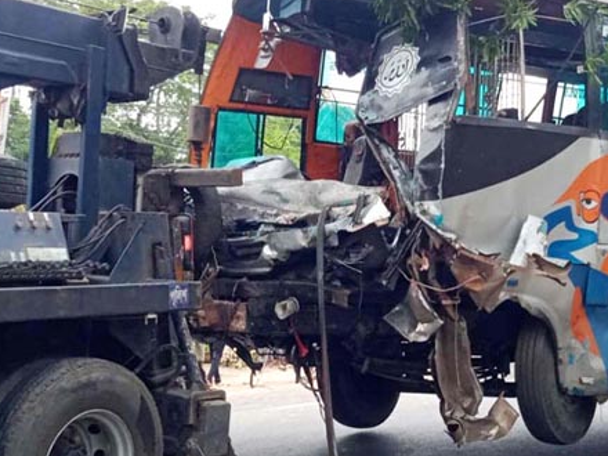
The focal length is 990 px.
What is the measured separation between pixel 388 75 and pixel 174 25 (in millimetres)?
1672

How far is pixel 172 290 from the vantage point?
4.70 metres

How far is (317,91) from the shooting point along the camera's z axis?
7644mm

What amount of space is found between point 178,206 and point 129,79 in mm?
730

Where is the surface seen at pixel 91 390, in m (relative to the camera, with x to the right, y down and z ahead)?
(-0.91, 0.70, 4.26)

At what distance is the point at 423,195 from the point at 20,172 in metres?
2.31

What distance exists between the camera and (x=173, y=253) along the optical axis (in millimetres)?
5012

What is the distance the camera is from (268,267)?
5.65 m

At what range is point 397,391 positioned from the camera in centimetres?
726

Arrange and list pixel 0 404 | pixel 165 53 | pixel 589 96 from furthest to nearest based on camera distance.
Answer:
pixel 589 96 → pixel 165 53 → pixel 0 404

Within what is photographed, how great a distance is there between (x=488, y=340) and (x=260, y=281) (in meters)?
1.69

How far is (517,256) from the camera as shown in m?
5.85

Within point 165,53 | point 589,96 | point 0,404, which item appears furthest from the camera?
point 589,96

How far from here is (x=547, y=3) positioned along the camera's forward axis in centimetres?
622

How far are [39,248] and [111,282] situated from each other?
365 mm

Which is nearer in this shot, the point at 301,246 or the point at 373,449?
the point at 301,246

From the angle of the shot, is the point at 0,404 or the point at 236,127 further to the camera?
the point at 236,127

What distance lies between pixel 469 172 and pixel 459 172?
0.07m

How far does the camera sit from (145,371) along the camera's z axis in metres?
4.79

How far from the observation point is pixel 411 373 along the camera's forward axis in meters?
6.29

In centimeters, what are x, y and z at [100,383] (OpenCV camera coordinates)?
(-88, 67, 430)

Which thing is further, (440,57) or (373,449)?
(373,449)

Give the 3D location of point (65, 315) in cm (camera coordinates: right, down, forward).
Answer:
(-100, 37, 418)
